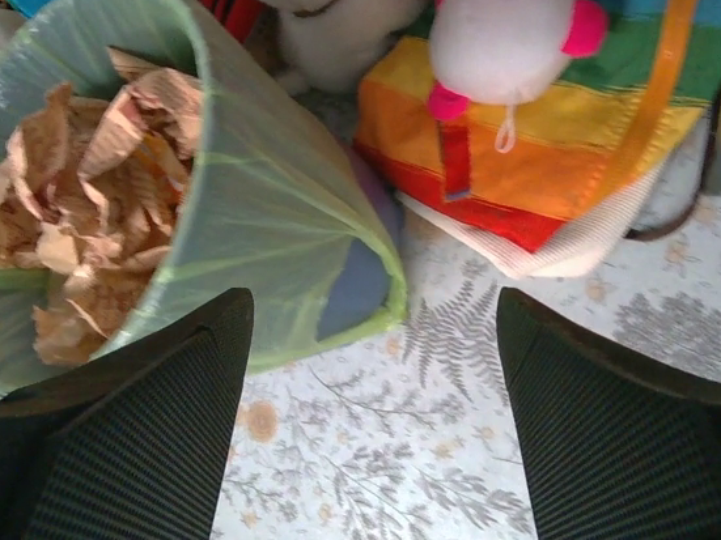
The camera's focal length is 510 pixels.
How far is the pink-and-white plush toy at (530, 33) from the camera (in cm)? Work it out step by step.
Real size ~ 12.4 cm
Opposite edges: (434, 19), (601, 44)
Apparent size = sqrt((601 - 434)**2 + (44 - 19)**2) = 169 px
Depth = focal length * real size / apparent size = 510 * 12.4 / 169 = 37.4 cm
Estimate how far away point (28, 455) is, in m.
0.055
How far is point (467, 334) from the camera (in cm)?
42.8
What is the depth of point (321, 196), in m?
0.296
